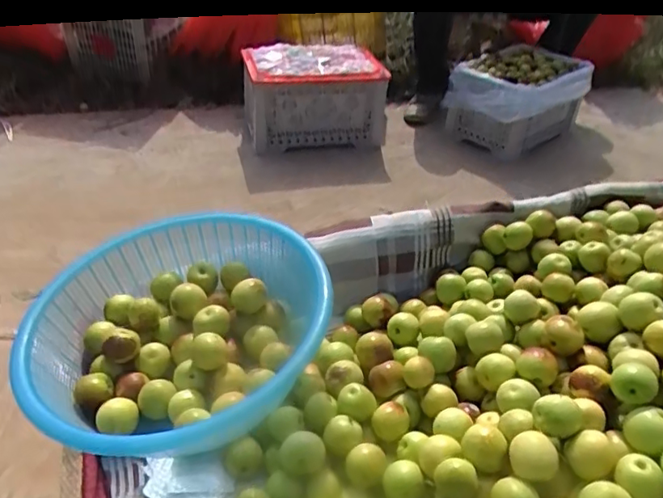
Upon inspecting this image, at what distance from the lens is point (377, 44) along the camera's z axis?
1.768m

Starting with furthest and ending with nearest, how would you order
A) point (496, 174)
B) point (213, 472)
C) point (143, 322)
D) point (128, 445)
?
point (496, 174)
point (143, 322)
point (213, 472)
point (128, 445)

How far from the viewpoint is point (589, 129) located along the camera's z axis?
1806 mm

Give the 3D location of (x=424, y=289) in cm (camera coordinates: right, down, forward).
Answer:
(11.1, 4.9, 66.0)

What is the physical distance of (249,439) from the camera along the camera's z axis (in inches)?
19.03

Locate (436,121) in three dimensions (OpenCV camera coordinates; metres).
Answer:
(0.323, -0.393, 1.706)

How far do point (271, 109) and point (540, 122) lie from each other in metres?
0.780

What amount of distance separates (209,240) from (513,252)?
34.9 cm

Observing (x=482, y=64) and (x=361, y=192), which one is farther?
(x=482, y=64)

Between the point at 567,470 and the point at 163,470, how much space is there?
32.0cm

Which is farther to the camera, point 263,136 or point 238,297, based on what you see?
point 263,136

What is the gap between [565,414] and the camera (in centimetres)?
40.2

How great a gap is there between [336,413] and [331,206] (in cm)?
97.1

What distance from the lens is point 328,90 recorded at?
1.349 meters

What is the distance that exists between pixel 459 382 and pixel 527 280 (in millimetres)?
155

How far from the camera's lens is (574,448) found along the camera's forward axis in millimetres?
399

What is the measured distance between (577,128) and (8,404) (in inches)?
67.87

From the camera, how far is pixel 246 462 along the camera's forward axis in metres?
0.477

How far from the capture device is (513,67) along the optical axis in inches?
64.00

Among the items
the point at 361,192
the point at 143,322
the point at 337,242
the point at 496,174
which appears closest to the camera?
the point at 143,322

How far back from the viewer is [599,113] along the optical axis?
1.914 metres

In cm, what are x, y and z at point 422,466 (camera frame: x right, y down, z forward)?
(7.2, 17.2, 43.7)

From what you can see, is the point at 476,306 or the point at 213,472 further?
the point at 476,306
